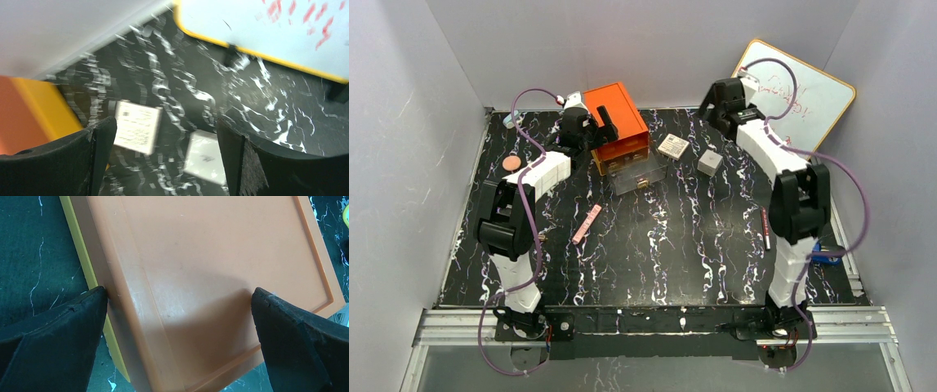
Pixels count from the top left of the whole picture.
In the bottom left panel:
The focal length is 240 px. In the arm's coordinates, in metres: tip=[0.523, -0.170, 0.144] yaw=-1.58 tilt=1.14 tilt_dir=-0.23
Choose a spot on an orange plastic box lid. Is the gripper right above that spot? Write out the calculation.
Orange plastic box lid: pixel (190, 213)
Spot straight below the gripper: (178, 292)
Offset right in the picture ~ -0.002 m
Offset up in the picture ~ 0.045 m
Picture right, in the arm's axes = (cos(yaw), sin(yaw)) = (cos(-1.58), sin(-1.58)) = (-0.009, -1.000)
Picture up, in the arm's axes = (-sin(yaw), cos(yaw)) = (1.000, -0.009)
Move = offset right * picture right + offset up * picture up = -0.002 * (-0.009, -1.000) + 0.045 * (1.000, -0.009) = (0.045, 0.002) m
Goal = tip + move = (0.523, -0.170) + (0.045, 0.002) = (0.568, -0.168) m
Length of the move = sqrt(0.045**2 + 0.002**2) = 0.045 m
Lined up (within 0.02 m)? 0.045 >= 0.02, so no
